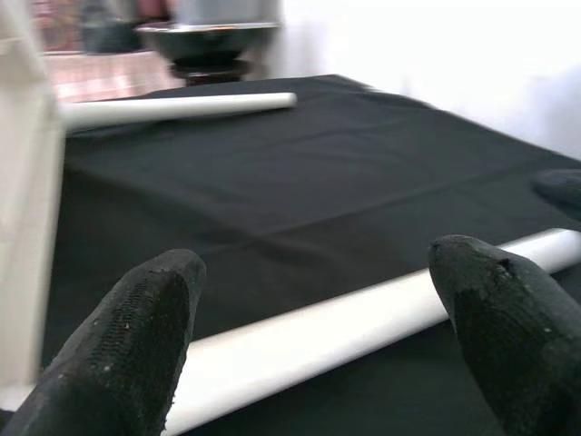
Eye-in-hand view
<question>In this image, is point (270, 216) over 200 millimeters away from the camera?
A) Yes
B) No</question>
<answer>A</answer>
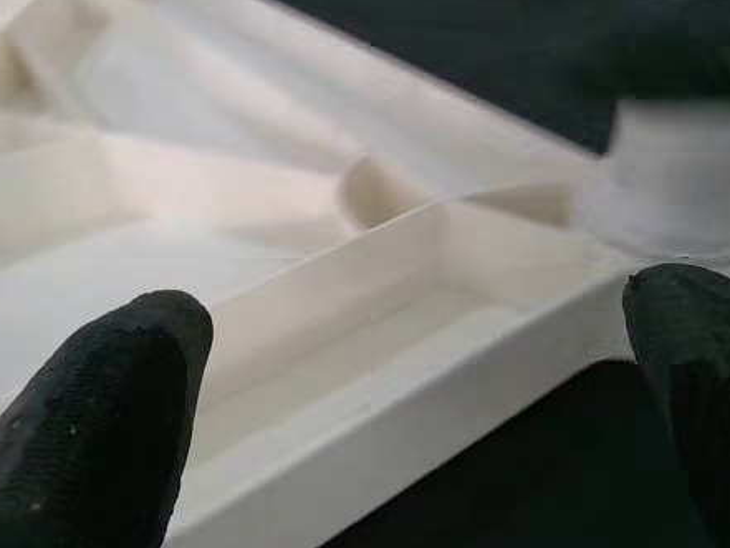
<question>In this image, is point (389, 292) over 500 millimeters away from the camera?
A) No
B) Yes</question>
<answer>A</answer>
